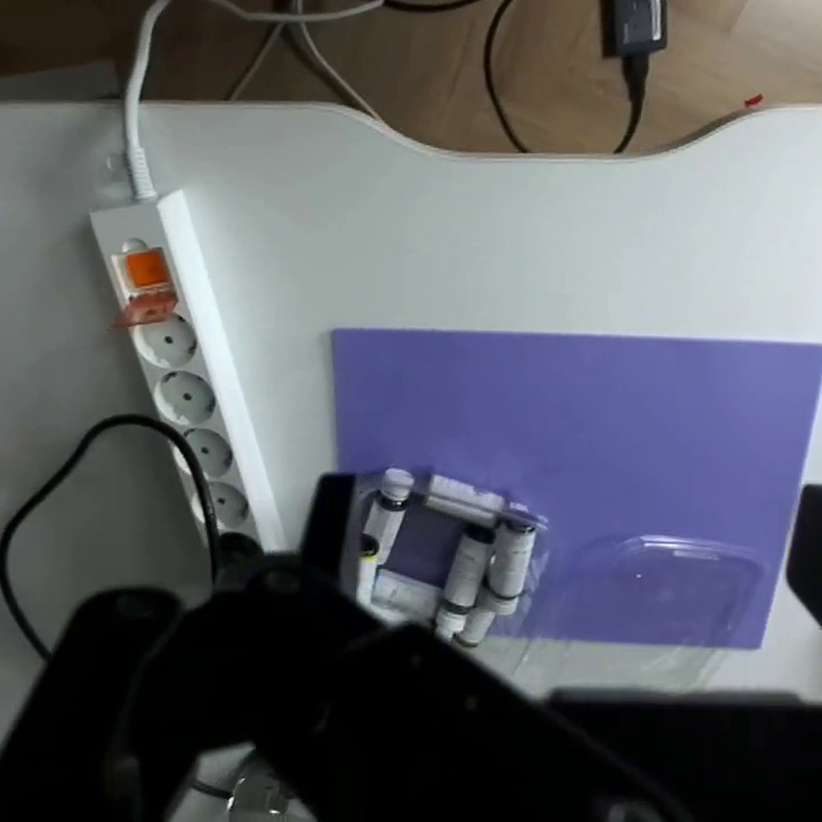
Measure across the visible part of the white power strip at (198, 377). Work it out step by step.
True span ≈ 5.6 cm
Opposite edges: (152, 392), (235, 367)
Span in pixels = sqrt((235 - 152)^2 + (392 - 367)^2) = 87 px
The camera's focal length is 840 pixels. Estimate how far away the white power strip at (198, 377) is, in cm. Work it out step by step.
Distance from the camera = focal length * true span / span in pixels = 840 * 5.6 / 87 = 54.1 cm
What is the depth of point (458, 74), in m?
1.199
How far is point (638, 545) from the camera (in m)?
0.623
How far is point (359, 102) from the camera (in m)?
1.213
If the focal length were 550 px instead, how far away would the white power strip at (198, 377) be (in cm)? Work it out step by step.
Distance from the camera = focal length * true span / span in pixels = 550 * 5.6 / 87 = 35.4 cm
